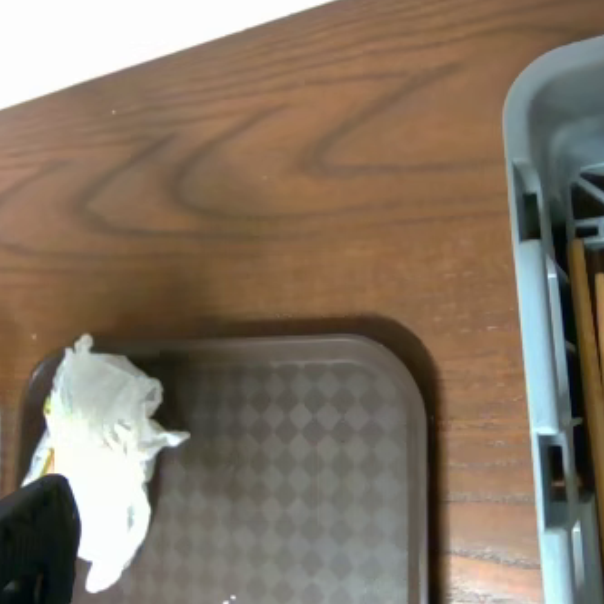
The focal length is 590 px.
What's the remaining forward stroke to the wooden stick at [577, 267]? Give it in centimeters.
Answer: around 18.5 cm
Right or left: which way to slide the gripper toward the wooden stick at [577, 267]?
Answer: right
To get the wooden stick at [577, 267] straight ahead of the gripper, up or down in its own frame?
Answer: down
